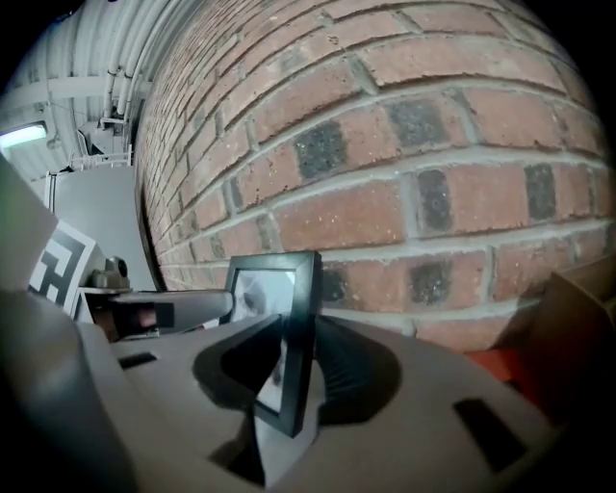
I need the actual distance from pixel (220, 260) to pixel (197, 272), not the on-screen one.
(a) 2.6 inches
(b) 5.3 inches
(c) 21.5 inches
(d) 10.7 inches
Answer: (b)
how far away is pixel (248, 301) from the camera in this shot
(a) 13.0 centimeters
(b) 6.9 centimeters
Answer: (a)
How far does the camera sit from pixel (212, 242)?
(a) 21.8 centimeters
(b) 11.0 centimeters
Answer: (a)
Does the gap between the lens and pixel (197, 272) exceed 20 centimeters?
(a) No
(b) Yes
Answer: (b)
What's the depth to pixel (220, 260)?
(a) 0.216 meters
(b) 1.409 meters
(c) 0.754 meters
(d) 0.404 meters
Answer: (a)
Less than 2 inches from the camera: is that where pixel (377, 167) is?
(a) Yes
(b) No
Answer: (b)
